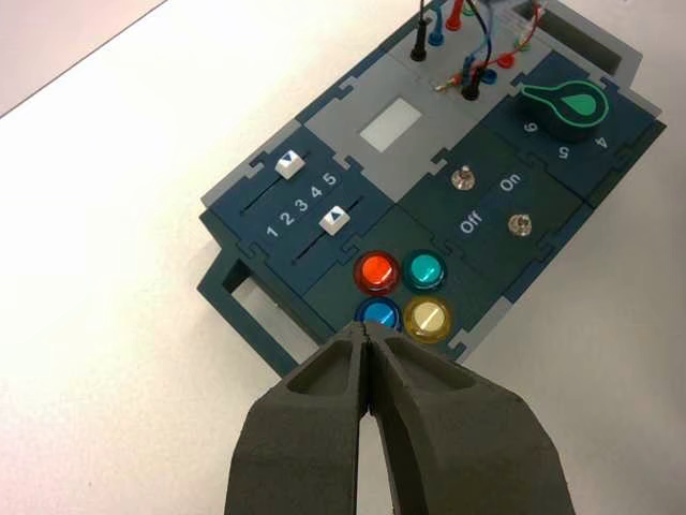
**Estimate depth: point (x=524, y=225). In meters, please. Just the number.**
0.34

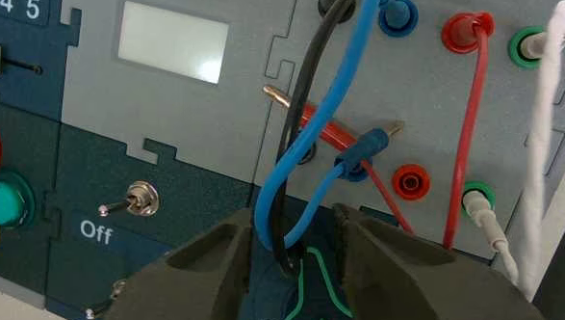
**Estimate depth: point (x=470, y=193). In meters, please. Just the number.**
0.15

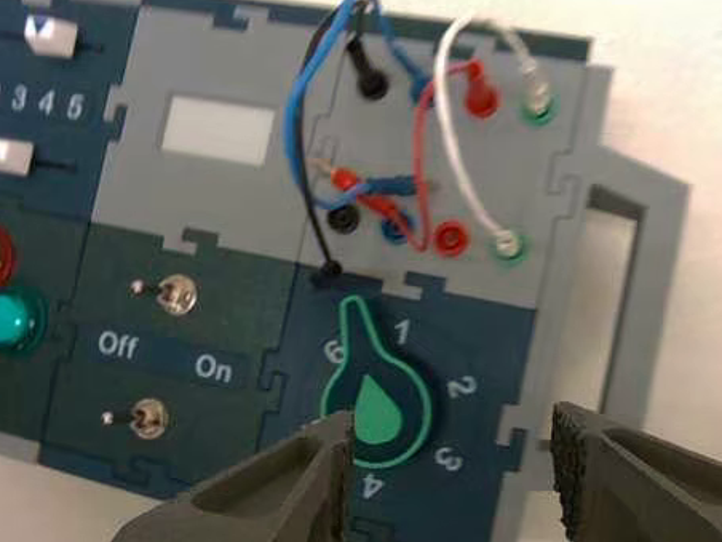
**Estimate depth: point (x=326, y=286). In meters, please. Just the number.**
0.28

